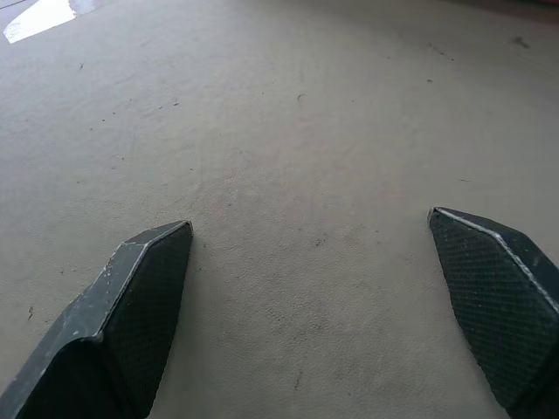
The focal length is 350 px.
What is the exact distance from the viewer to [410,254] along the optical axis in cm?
9.5

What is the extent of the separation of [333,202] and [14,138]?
0.122 meters

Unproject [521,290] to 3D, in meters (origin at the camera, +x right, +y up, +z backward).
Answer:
(0.044, -0.015, -0.062)

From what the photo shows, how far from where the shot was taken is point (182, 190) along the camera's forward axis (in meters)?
0.111

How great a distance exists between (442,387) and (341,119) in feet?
0.294

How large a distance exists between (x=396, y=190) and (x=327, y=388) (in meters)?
0.061

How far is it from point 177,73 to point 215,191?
0.221 ft

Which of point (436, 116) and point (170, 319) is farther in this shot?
point (436, 116)

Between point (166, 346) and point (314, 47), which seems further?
point (314, 47)

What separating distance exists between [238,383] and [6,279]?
7.2cm

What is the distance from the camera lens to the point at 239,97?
13.5 cm

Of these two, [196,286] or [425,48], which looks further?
[425,48]

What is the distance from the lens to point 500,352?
6.8 centimetres

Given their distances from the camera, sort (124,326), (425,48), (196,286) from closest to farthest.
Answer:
1. (124,326)
2. (196,286)
3. (425,48)

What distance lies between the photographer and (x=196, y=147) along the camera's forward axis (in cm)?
12.1

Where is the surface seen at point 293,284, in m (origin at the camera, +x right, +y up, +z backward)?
(0.004, -0.019, -0.092)

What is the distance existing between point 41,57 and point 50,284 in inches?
4.82

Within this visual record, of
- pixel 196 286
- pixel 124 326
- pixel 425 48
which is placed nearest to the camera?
pixel 124 326

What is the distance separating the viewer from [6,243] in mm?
102

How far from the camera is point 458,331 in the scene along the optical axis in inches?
3.27

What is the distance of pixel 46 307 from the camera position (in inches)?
3.54

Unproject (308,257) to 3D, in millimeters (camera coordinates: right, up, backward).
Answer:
(8, -13, -96)

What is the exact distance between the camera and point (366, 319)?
0.281 feet
